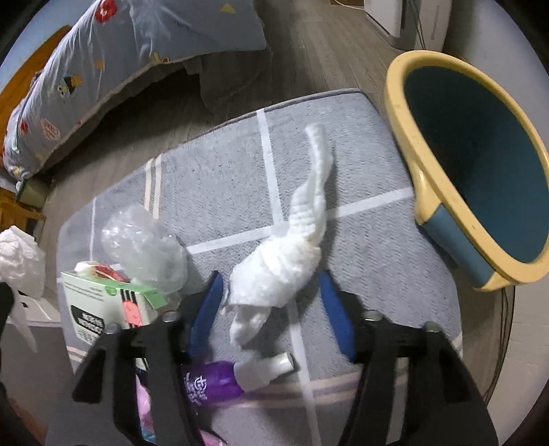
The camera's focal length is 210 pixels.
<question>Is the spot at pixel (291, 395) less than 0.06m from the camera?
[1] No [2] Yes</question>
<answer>1</answer>
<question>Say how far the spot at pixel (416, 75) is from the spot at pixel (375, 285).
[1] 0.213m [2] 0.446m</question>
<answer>1</answer>
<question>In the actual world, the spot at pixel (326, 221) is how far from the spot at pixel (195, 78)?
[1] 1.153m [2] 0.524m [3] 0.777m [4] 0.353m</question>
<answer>3</answer>
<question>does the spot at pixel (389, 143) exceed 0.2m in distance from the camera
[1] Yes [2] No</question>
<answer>2</answer>
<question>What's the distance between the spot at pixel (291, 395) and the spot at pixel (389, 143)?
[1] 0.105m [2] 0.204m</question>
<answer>2</answer>
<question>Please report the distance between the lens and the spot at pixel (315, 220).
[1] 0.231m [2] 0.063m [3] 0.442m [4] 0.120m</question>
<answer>4</answer>
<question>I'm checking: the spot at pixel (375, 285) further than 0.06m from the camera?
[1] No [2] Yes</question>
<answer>2</answer>
